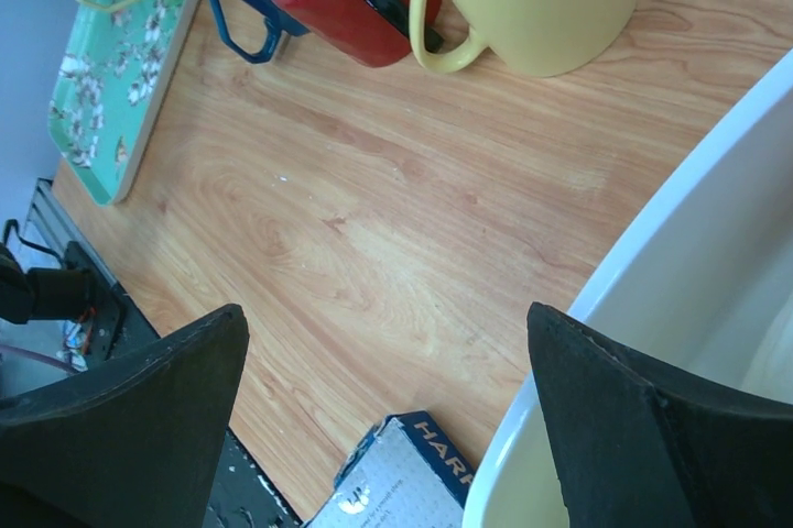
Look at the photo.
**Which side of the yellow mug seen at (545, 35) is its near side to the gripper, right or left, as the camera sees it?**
left

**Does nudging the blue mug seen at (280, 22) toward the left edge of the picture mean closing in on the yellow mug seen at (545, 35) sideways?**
no

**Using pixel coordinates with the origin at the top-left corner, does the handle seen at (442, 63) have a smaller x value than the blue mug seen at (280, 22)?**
no

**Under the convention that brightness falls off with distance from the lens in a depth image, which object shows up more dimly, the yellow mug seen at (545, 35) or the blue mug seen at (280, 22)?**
the blue mug

